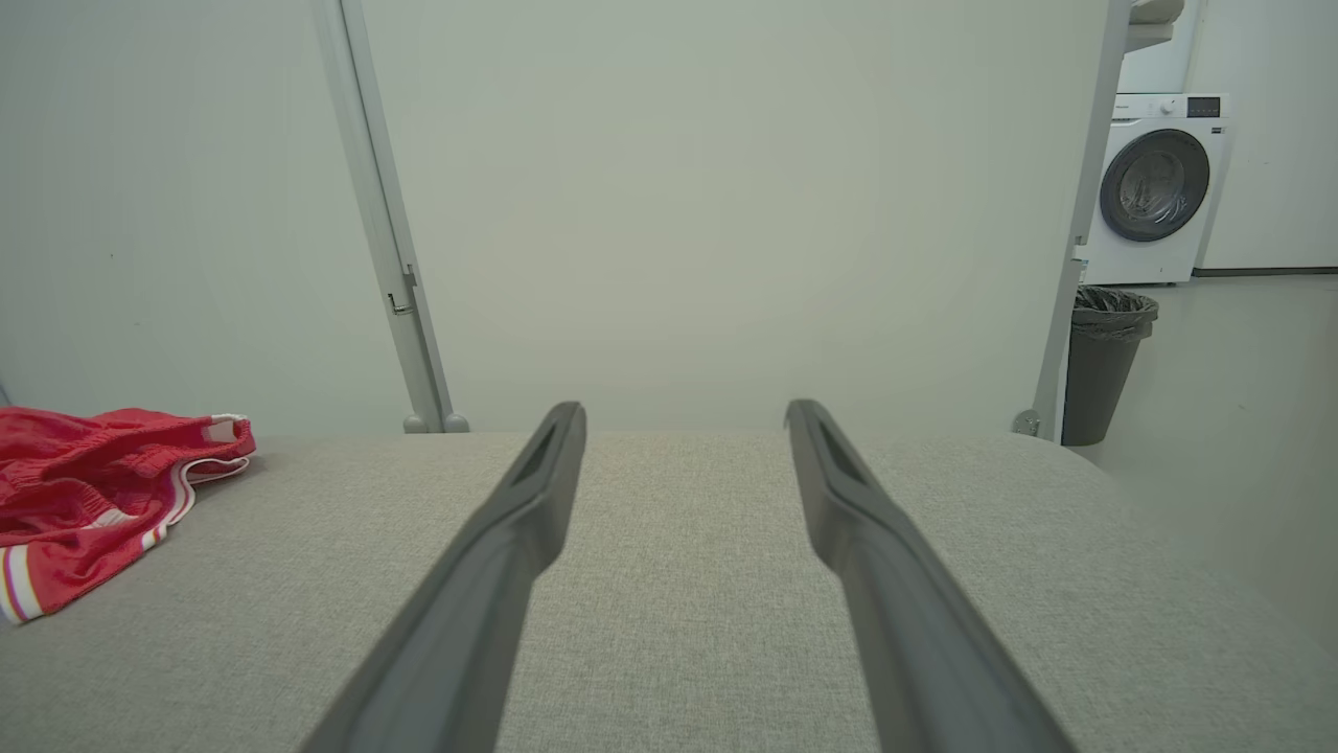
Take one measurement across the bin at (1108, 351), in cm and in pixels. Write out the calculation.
Actual span: about 35.2 cm
Edges: (1092, 445), (1119, 290)
Apparent span = sqrt((1119 - 1092)^2 + (445 - 290)^2) = 157 px
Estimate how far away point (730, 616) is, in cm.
27.1
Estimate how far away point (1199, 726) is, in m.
0.204
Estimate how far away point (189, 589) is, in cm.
30.9
